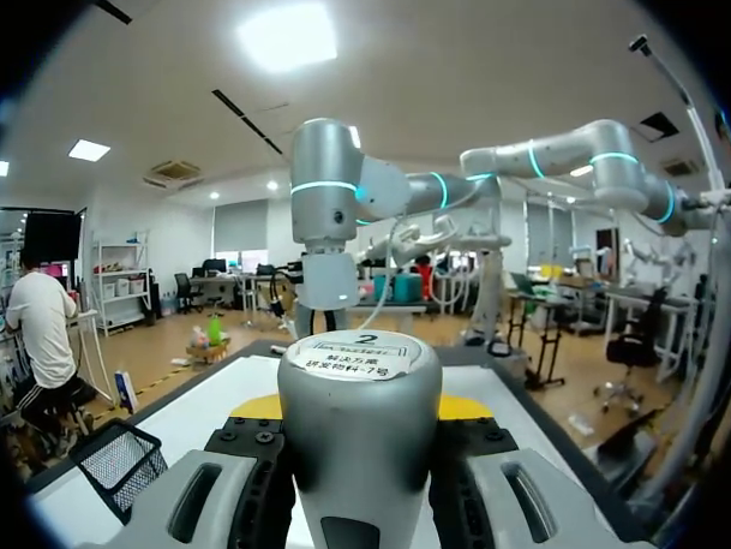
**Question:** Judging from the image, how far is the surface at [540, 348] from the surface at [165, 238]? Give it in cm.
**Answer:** Measured in 3D, the distance from the surface at [540, 348] to the surface at [165, 238] is 653.0 centimeters.

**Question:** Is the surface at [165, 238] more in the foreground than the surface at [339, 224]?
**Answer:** no

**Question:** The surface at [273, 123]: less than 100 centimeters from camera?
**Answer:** no

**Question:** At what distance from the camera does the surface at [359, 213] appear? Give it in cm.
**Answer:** Along the camera's viewing axis, the surface at [359, 213] is 41.0 centimeters out.

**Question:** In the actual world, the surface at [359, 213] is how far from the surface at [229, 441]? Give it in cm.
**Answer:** The distance of the surface at [359, 213] from the surface at [229, 441] is about 38.5 centimeters.

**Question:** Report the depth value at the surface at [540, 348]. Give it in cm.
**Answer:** In camera coordinates, the surface at [540, 348] has a depth of 240.3 centimeters.

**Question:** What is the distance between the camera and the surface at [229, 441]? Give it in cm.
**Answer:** From the lens, the surface at [229, 441] is about 5.9 centimeters away.

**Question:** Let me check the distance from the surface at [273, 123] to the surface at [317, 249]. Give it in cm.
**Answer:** In the real scene, the surface at [273, 123] and the surface at [317, 249] are separated by 291.0 centimeters, point to point.

